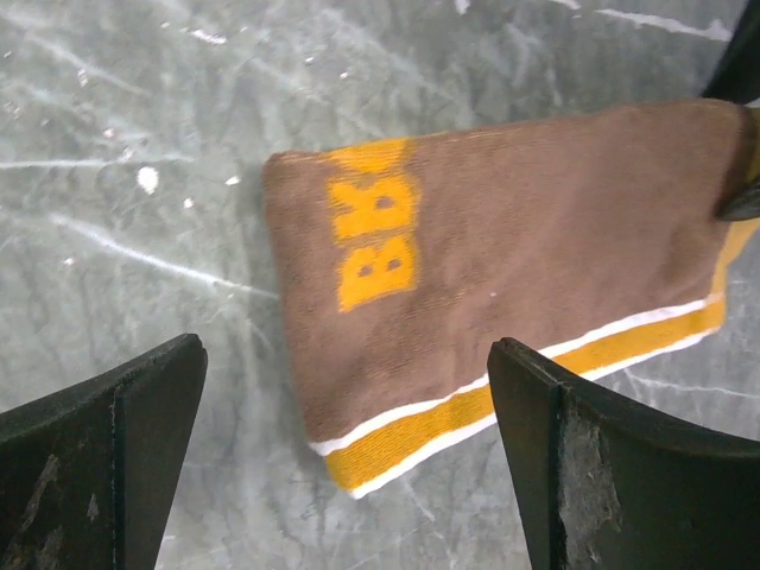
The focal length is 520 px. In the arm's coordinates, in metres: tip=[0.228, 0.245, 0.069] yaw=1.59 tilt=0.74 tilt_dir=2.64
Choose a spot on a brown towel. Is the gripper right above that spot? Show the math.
Brown towel: pixel (529, 232)
Spot straight below the gripper: (304, 310)
Error right in the image ≈ 0.100 m
Error up in the image ≈ 0.022 m
Image right, in the arm's axes = (cos(yaw), sin(yaw)) = (cos(1.59), sin(1.59)) = (-0.019, 1.000)
Image up, in the arm's axes = (-sin(yaw), cos(yaw)) = (-1.000, -0.019)
Move = error right · image right + error up · image up = 0.100 · (-0.019, 1.000) + 0.022 · (-1.000, -0.019) = (-0.024, 0.100) m
Target = tip + move = (0.228, 0.245) + (-0.024, 0.100) = (0.204, 0.345) m
Distance to move = √((-0.024)² + 0.100²) = 0.103 m
Lined up (within 0.02 m)? 0.103 ≥ 0.02, so no
